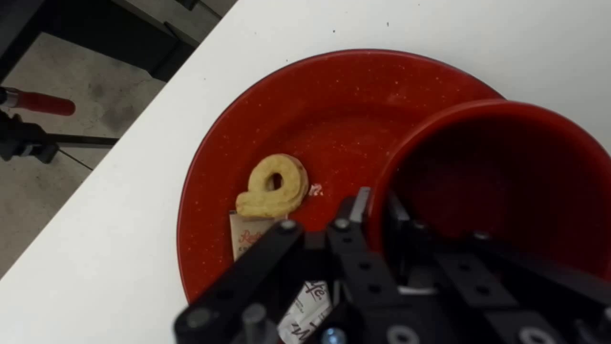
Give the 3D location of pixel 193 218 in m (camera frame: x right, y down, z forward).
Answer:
(-0.084, 0.033, 0.260)

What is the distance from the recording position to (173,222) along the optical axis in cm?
28.4

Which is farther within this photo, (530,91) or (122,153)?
(122,153)

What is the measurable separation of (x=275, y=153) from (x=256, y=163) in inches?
0.62

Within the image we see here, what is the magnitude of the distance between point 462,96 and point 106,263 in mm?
306

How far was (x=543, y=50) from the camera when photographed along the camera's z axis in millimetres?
228

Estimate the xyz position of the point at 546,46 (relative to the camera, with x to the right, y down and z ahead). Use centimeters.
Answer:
(15.6, -8.2, 22.8)

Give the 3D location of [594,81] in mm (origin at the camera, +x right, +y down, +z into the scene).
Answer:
(184, -59, 225)

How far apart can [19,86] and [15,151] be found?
153.7 centimetres

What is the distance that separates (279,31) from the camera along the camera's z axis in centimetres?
25.8

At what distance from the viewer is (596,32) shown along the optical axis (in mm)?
222

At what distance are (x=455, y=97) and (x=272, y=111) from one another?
0.119m

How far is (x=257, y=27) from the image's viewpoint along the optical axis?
0.261 meters

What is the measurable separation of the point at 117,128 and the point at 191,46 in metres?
1.000

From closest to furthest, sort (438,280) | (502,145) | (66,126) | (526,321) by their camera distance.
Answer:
(526,321), (438,280), (502,145), (66,126)

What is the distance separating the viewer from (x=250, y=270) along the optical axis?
0.336 feet

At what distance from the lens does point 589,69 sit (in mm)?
225

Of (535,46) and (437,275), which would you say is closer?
(437,275)

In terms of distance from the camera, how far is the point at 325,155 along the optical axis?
0.836ft

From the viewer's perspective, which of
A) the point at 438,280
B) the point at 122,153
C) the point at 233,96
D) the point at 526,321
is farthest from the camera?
the point at 122,153

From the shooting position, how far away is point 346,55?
0.226 meters

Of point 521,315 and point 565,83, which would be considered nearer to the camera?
point 521,315

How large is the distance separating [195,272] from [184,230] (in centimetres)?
3.3
